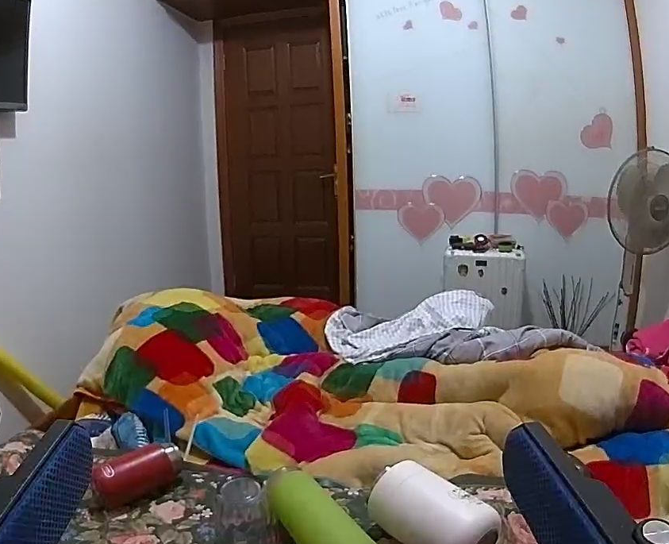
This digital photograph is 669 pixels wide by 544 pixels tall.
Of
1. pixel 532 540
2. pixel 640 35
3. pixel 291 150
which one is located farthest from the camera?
pixel 291 150

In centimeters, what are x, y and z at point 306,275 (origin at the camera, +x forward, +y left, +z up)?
(315.9, 17.8, -2.5)

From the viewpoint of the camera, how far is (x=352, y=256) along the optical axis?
2474mm

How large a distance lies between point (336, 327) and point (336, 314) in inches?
2.63

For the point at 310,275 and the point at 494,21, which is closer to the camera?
the point at 494,21

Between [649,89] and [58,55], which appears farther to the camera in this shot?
[649,89]

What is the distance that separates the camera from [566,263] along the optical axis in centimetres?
224.2

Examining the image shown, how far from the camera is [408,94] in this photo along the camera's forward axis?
2265 millimetres

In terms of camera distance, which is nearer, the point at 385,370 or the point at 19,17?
the point at 385,370

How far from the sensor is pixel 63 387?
68.95 inches

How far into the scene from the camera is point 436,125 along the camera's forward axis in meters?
2.27

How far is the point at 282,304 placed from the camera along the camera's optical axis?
4.860 feet

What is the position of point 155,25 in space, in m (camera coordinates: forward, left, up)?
(2.404, 0.986, 1.417)

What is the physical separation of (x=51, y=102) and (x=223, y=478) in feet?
5.67

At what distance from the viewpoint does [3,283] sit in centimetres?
144.2

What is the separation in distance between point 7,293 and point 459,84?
7.049 feet

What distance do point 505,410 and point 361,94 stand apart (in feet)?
6.07

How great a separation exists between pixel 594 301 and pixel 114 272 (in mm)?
2363

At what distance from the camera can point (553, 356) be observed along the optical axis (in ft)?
2.83

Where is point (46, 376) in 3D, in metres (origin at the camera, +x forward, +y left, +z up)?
(1.653, 1.121, -0.406)

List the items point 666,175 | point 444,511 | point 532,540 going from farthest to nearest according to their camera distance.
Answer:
point 666,175, point 532,540, point 444,511

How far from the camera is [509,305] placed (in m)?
2.01

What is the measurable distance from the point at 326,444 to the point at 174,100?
8.133 feet
